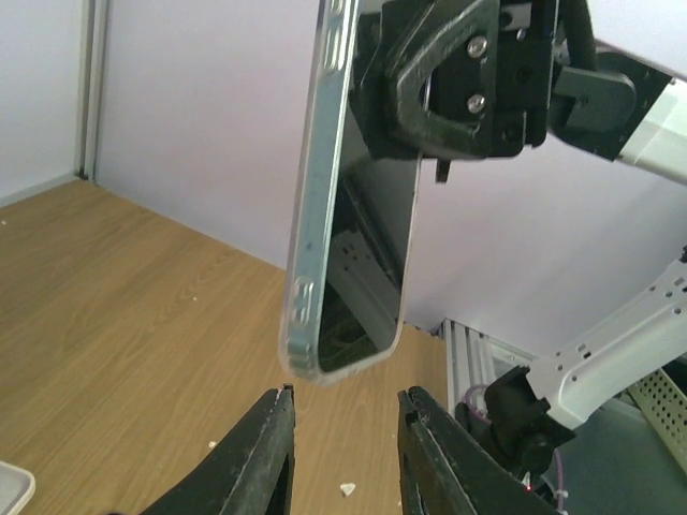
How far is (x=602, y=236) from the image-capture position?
66.5cm

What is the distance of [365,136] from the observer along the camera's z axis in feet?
0.400

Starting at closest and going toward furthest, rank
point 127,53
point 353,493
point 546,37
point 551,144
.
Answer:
point 546,37
point 353,493
point 551,144
point 127,53

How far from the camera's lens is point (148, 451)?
0.399 meters

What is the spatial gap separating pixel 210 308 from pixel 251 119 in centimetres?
31.5

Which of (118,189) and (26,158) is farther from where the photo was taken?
(118,189)

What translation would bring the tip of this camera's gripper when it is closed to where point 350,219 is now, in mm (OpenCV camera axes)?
(2, -46, 21)

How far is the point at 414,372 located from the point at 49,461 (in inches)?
17.96

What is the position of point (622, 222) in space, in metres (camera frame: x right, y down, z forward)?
(0.436, -0.061, 0.650)

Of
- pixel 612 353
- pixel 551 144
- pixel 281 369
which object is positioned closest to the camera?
pixel 612 353

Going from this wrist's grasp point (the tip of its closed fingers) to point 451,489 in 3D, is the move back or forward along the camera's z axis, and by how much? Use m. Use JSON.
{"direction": "back", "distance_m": 0.038}

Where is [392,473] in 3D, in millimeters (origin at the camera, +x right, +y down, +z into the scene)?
(57, 242, 478)

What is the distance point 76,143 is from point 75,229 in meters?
0.214

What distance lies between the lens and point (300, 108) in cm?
66.3

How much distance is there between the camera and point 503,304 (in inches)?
29.59

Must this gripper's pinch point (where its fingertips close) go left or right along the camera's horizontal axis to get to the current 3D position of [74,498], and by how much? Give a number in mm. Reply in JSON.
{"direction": "left", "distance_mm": 223}

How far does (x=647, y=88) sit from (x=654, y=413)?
0.710 meters

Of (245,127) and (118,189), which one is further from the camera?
(118,189)

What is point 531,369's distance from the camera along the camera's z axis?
459 millimetres

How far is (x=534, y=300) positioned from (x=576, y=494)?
304mm

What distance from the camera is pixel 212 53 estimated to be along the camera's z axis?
25.58 inches

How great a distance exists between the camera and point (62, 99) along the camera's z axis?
0.670m

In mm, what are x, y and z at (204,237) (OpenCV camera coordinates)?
(-236, -42, 722)

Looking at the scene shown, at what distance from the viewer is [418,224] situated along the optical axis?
713 mm

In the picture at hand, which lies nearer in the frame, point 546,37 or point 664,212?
point 546,37

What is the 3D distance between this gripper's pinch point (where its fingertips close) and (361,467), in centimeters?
42.5

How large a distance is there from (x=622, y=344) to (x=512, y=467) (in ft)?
0.575
